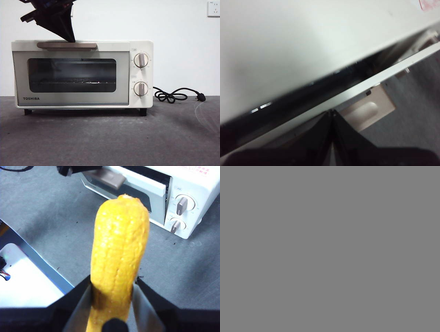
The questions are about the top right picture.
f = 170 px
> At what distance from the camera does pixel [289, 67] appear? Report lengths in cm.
About 12.5 cm.
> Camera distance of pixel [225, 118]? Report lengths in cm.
About 11.3 cm.
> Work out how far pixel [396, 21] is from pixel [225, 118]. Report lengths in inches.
About 6.2 in.
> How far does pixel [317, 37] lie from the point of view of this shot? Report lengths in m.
About 0.137 m.
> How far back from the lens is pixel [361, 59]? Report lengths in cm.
About 13.9 cm.
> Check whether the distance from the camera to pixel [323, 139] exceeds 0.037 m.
Yes.
